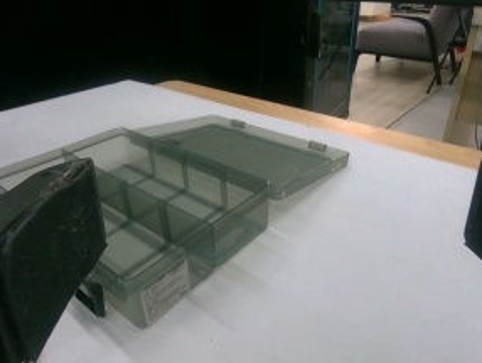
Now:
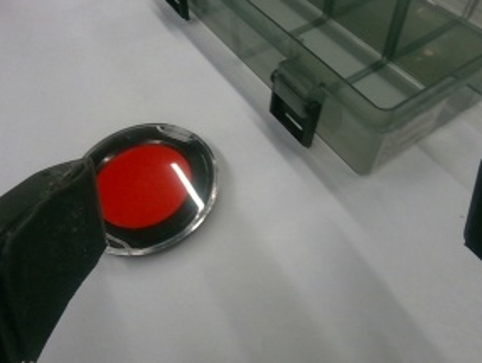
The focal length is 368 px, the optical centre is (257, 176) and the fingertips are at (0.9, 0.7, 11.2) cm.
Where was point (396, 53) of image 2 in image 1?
[172, 237]
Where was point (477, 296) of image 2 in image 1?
out of view
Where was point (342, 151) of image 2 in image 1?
[130, 314]
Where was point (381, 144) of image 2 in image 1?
[142, 301]
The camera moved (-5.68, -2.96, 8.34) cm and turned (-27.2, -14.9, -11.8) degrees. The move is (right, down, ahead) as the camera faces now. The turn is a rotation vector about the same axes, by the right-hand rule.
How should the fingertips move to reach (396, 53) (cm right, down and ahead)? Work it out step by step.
In image 1: (172, 237)
Lens distortion: small
Without the rotation = (172, 237) rotated by (27.2, 14.9, 11.8) degrees = (277, 50)
Shift in x = 277 − 396 = -119 px
Pixels from centre = 277 − 257 = 20 px
Depth = (focal length × move right − pixels from centre × move ahead) / shift = (368 × (-5.68) − 20 × 8.34) / (-119) = (-2090.24 − 166.8) / (-119) = -2257.04 / (-119) = 19.0 cm
Right of the camera = (x − centre x) × depth / focal length = (396 − 257) × 19.0 / 368 = 7.2 cm
Down from the camera = (y − centre y) × depth / focal length = (53 − 176) × 19.0 / 368 = -6.4 cm
Offset = (right, down, depth) − fingertips = (7.2, -6.4, 19.0) − (0.9, 0.7, 11.2) = (6.3, -7.1, 7.8) cm
Would the fingertips close on that exact spot? no
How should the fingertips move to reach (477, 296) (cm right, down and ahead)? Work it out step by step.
In image 1: out of view, so can't triangulate
Depth ≈ 12.6 cm
Right of the camera = (x − centre x) × depth / focal length = (477 − 257) × 12.6 / 368 = 7.5 cm
Down from the camera = (y − centre y) × depth / focal length = (296 − 176) × 12.6 / 368 = 4.1 cm
Offset = (right, down, depth) − fingertips = (7.5, 4.1, 12.6) − (0.9, 0.7, 11.2) = (6.6, 3.4, 1.4) cm
Would the fingertips close on that exact spot? no
